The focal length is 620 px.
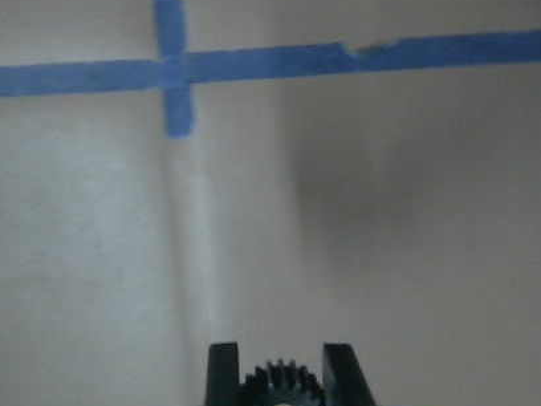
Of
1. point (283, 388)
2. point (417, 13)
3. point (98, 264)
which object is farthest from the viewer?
point (98, 264)

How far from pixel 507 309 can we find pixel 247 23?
0.132 m

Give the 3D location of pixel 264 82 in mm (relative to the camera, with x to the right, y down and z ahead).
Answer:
(-2, -39, 197)

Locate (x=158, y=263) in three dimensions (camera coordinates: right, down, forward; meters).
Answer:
(-0.039, 0.021, 0.214)

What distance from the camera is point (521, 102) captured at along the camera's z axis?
200 millimetres

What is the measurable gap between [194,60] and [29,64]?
0.054 meters

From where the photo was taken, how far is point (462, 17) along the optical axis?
0.632 feet

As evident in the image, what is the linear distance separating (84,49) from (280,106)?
0.066m

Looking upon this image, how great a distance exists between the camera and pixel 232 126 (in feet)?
0.660

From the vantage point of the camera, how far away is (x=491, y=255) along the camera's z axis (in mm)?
214

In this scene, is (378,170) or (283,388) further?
(378,170)

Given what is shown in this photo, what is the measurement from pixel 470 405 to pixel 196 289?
0.106 meters

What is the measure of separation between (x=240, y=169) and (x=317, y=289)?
0.165ft

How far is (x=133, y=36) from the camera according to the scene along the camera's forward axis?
0.632 ft

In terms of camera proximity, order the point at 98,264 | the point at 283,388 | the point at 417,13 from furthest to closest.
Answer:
the point at 98,264 > the point at 417,13 > the point at 283,388

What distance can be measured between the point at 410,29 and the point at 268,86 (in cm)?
4.8

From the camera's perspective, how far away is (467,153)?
205 millimetres

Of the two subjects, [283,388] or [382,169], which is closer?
[283,388]

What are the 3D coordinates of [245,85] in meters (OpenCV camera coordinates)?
(-0.008, -0.038, 0.197)

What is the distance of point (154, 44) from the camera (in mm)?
193

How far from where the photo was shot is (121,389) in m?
0.227

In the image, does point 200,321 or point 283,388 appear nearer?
point 283,388

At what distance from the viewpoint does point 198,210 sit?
8.23 inches
